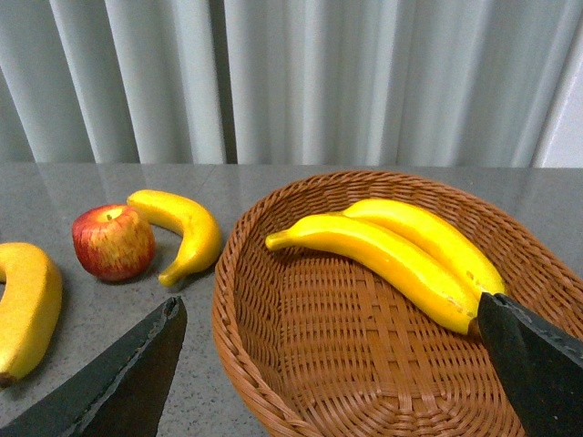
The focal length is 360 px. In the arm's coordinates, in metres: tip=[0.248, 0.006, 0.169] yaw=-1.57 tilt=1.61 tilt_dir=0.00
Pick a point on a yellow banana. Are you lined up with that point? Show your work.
Yellow banana: at (424, 228)
Spot straight below the gripper: below the picture
Offset right in the picture ≈ 0.116 m
Offset up in the picture ≈ 0.231 m
Picture right, in the arm's axes = (cos(yaw), sin(yaw)) = (cos(-1.57), sin(-1.57)) = (0.001, -1.000)
Picture up, in the arm's axes = (-sin(yaw), cos(yaw)) = (1.000, 0.001)
Move = offset right × picture right + offset up × picture up = 0.116 × (0.001, -1.000) + 0.231 × (1.000, 0.001) = (0.231, -0.116) m
Target = tip + move = (0.248, 0.006) + (0.231, -0.116) = (0.479, -0.110) m
Length of the move = √(0.231² + (-0.116)²) = 0.258 m
Lined up (within 0.02 m)? 0.258 ≥ 0.02, so no
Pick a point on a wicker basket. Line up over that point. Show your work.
Wicker basket: at (329, 354)
Spot straight below the gripper: below the picture
Offset right in the picture ≈ 0.015 m
Offset up in the picture ≈ 0.116 m
Picture right, in the arm's axes = (cos(yaw), sin(yaw)) = (cos(-1.57), sin(-1.57)) = (0.001, -1.000)
Picture up, in the arm's axes = (-sin(yaw), cos(yaw)) = (1.000, 0.001)
Move = offset right × picture right + offset up × picture up = 0.015 × (0.001, -1.000) + 0.116 × (1.000, 0.001) = (0.116, -0.015) m
Target = tip + move = (0.248, 0.006) + (0.116, -0.015) = (0.364, -0.009) m
Length of the move = √(0.116² + (-0.015)²) = 0.117 m
Lined up to begin with (within 0.02 m)? 0.117 ≥ 0.02, so no
